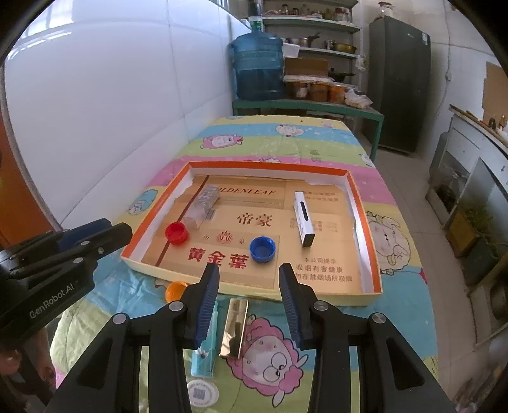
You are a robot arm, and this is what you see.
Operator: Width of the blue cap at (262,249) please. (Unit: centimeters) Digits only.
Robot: 3.2
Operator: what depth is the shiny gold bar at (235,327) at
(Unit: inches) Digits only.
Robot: 6.3
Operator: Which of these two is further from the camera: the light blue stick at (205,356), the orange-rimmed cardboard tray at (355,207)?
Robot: orange-rimmed cardboard tray
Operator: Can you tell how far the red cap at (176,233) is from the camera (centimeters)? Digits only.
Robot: 26.0
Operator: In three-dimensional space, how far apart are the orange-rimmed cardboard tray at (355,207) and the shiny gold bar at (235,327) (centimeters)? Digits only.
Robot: 22.8
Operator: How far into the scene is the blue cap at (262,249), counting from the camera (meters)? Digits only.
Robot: 0.237
